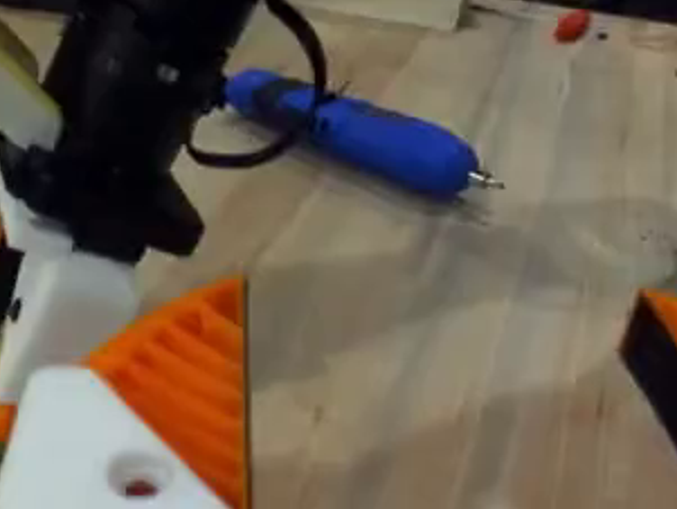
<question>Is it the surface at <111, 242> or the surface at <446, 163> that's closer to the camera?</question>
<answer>the surface at <111, 242></answer>
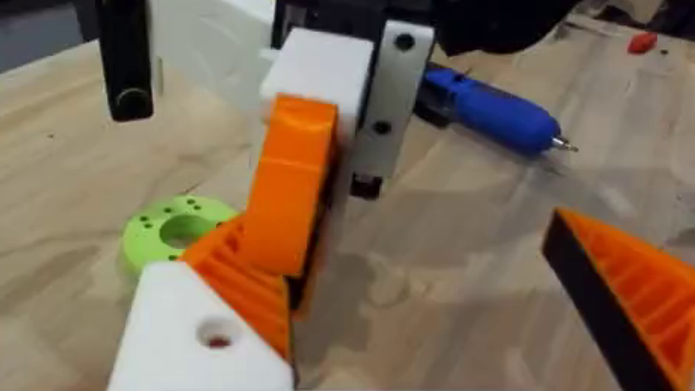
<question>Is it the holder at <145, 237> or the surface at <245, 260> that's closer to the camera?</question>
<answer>the surface at <245, 260></answer>
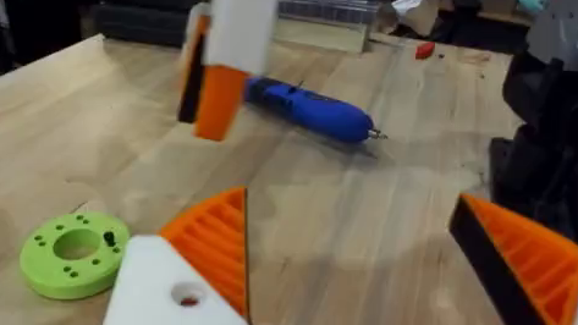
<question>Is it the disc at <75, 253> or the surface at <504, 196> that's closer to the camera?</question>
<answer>the disc at <75, 253></answer>
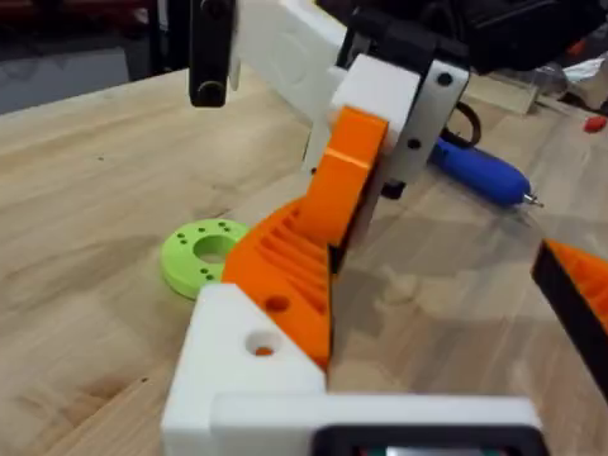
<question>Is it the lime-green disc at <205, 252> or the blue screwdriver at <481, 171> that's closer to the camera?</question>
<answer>the lime-green disc</answer>
